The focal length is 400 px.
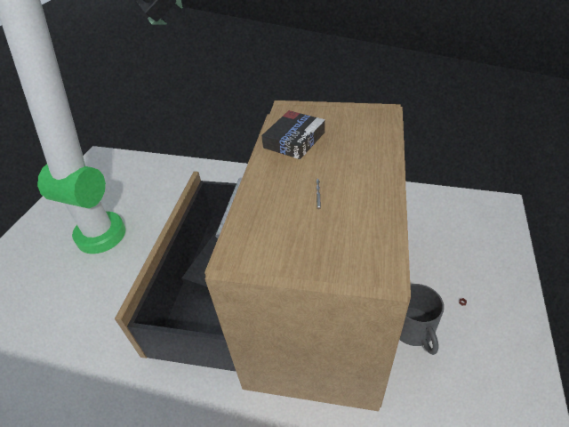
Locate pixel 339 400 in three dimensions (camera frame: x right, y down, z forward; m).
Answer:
(0.090, 0.307, 0.665)

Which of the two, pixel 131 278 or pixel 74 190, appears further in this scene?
pixel 131 278

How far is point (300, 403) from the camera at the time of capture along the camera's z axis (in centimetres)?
68.4

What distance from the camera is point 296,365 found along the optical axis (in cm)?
60.1

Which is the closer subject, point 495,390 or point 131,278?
point 495,390

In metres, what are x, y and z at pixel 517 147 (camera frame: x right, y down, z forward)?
(1.396, -0.396, 2.420)

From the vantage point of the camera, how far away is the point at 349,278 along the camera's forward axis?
1.539 ft

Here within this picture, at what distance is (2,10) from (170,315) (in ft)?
1.989

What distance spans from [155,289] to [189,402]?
0.205 metres

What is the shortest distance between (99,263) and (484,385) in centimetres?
82.7

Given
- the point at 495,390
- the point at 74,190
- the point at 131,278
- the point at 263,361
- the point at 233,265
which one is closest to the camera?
the point at 233,265

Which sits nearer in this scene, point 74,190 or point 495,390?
point 495,390

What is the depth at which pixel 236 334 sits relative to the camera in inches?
22.29

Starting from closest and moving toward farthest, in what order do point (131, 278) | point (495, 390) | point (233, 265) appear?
point (233, 265)
point (495, 390)
point (131, 278)

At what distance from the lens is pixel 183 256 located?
0.850 metres

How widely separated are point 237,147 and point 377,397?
215.3cm

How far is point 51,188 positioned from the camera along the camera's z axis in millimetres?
843

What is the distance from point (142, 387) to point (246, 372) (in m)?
0.211

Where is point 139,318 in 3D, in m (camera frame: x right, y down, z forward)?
(-0.248, 0.179, 0.689)

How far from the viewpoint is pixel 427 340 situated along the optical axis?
73.3 cm

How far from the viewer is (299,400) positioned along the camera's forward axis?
0.687 m

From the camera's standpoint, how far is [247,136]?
2691mm

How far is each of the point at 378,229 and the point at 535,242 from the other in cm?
174.0
